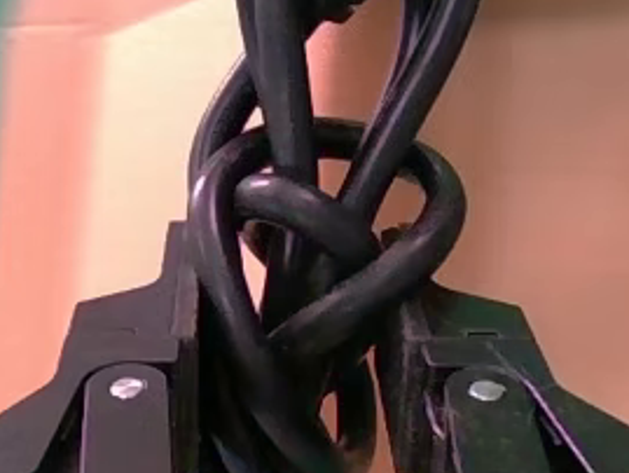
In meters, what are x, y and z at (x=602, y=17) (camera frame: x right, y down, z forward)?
(0.083, -0.063, 0.304)

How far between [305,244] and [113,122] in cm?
27.4

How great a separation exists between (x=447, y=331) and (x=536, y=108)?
189 mm

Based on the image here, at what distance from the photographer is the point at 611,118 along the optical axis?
30.1 centimetres

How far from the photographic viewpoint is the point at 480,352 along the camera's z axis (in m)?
0.133

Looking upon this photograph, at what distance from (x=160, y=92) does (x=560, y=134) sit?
0.519ft

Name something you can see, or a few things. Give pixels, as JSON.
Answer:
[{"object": "knotted power cord", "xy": [319, 244]}]

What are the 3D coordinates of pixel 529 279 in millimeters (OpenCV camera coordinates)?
(63, 13, 310)

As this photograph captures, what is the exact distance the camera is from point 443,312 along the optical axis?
0.466 feet

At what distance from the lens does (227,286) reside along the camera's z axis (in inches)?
5.58

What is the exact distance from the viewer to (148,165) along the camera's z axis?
391 mm

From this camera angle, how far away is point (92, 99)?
415 millimetres

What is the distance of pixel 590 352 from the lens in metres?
0.298

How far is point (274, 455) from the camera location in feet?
0.482
